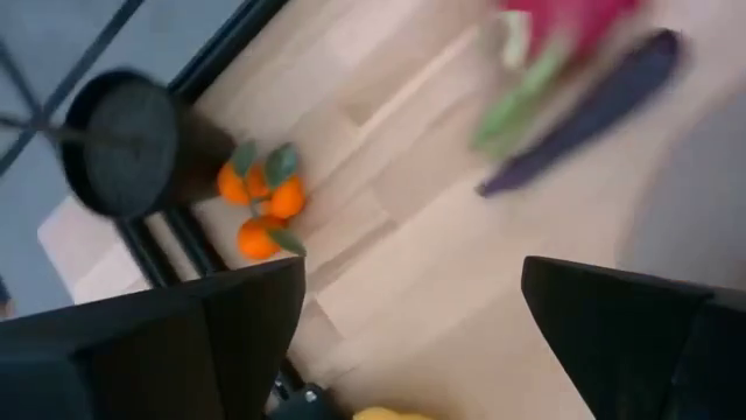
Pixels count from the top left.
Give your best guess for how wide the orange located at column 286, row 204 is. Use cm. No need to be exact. 4
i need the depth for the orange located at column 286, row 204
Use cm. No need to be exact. 33
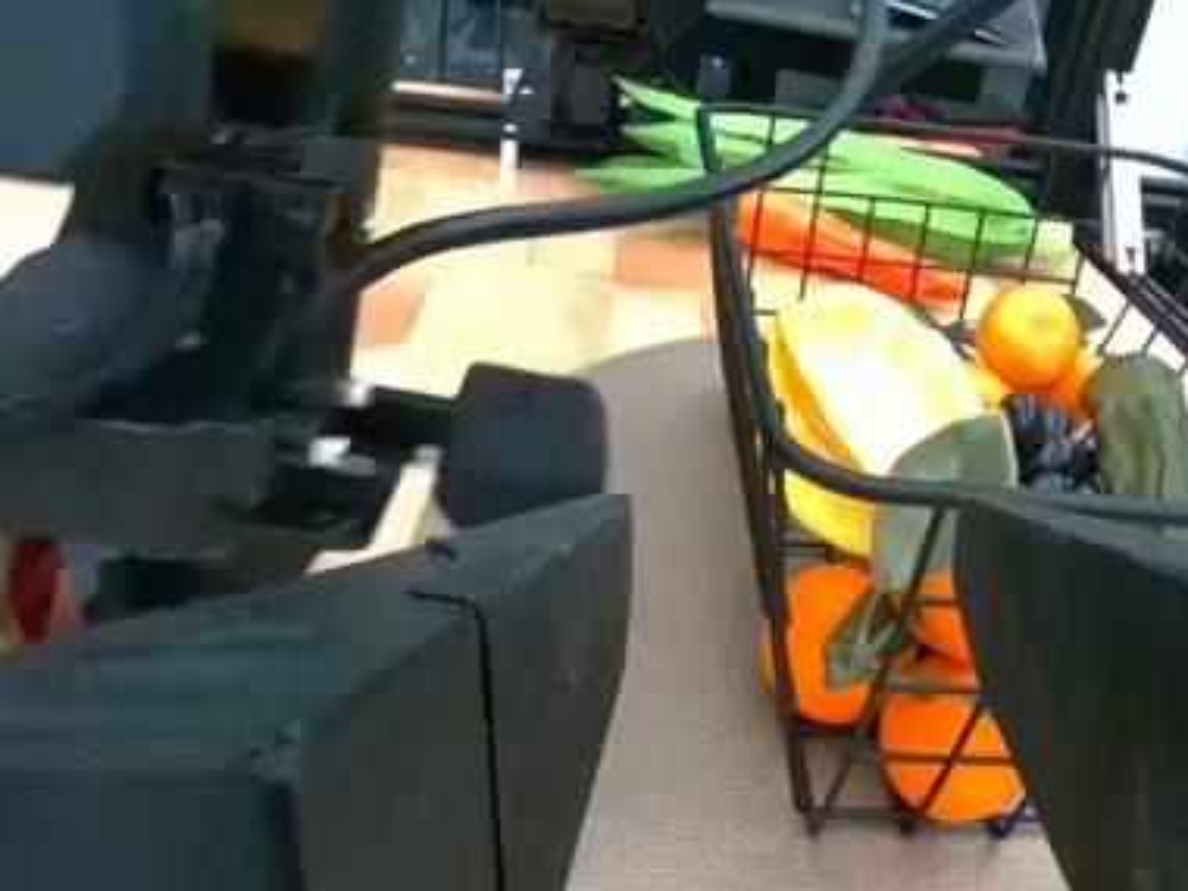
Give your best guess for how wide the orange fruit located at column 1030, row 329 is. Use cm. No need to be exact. 4
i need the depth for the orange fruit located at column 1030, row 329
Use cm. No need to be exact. 42
